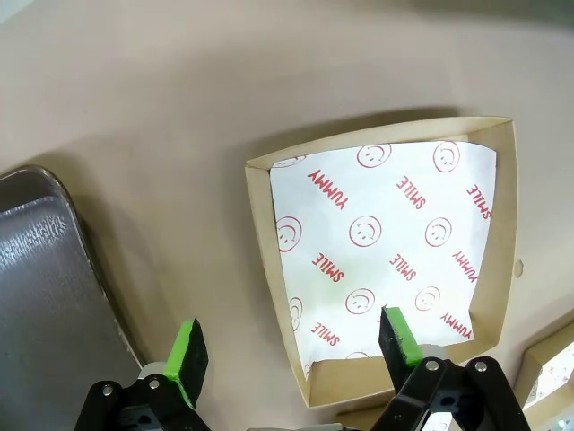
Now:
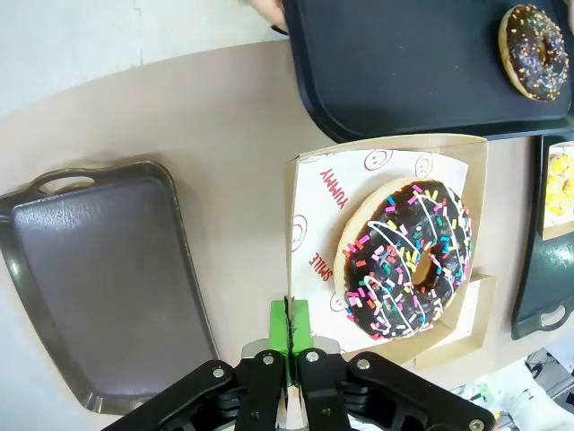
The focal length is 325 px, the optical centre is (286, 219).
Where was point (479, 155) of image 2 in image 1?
moved
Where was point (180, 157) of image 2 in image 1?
[100, 151]
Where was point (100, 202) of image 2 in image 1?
out of view
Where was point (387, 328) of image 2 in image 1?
out of view
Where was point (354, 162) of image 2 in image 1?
moved
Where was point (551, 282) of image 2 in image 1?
out of view
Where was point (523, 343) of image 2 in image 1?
out of view
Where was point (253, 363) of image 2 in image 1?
on the gripper
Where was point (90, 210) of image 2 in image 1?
out of view
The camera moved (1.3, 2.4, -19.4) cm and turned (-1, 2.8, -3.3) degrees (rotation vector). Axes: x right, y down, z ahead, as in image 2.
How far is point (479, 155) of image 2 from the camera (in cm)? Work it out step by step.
In image 1: it moved, so can't triangulate
Depth by eye ≈ 16.6 cm
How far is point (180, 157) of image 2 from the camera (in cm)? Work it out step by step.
In image 1: (100, 151)
Lens distortion: too large to triangulate
Depth by eye ≈ 33.8 cm
